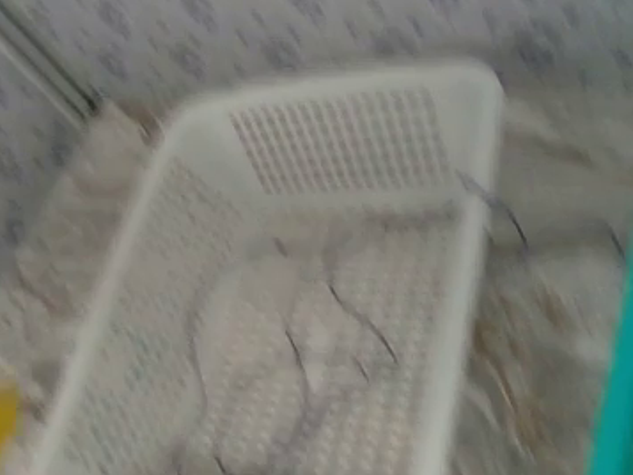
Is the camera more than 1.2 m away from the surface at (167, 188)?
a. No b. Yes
a. No

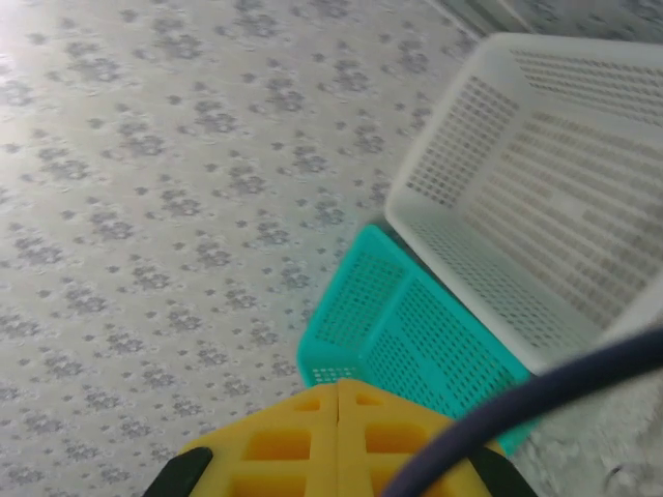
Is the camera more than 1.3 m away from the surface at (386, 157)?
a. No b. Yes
a. No

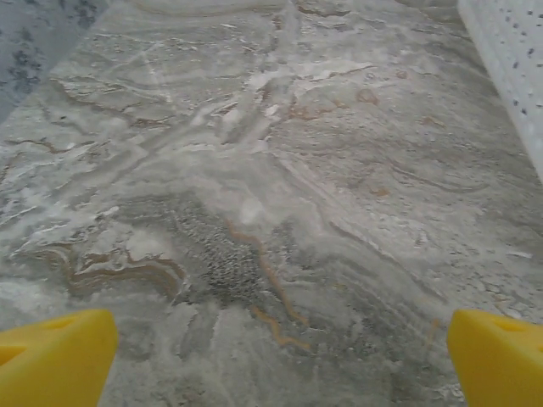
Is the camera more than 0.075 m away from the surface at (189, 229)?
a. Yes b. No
a. Yes

